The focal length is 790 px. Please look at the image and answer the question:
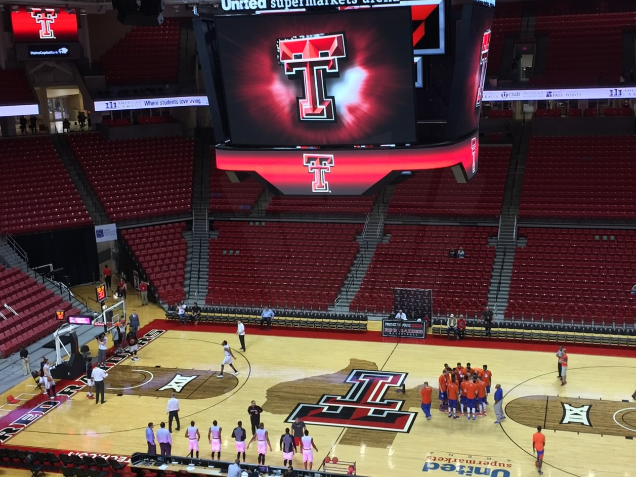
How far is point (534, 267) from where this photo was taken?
28.4 meters

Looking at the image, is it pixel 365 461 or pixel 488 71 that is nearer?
pixel 365 461

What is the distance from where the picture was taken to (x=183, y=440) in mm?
19234

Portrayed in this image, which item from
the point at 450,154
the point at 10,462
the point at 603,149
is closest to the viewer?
the point at 450,154

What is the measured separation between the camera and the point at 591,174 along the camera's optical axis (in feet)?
103

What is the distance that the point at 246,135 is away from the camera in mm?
12827

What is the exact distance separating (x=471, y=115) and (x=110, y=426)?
12.8 m

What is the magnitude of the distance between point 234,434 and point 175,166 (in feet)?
69.5

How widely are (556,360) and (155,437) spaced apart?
12400 mm

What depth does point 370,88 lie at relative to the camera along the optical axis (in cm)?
1181

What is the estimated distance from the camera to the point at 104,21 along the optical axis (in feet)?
131

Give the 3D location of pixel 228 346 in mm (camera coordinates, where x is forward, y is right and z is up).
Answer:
(24985, -2792, -3406)

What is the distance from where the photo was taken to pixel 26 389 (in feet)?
75.6

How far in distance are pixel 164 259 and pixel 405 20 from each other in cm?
2235

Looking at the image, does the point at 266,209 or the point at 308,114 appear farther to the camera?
the point at 266,209

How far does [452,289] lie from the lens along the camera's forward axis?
28.5 metres

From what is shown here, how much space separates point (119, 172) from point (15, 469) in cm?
1913

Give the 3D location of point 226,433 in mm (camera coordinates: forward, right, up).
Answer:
(19388, -2210, -4746)

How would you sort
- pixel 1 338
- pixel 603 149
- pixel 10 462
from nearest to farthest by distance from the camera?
1. pixel 10 462
2. pixel 1 338
3. pixel 603 149

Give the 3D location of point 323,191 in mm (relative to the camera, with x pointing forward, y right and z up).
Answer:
(12417, 84, 738)

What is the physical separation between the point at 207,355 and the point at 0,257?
967 cm

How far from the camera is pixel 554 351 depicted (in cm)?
2465

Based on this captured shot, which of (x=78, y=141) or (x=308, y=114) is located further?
(x=78, y=141)
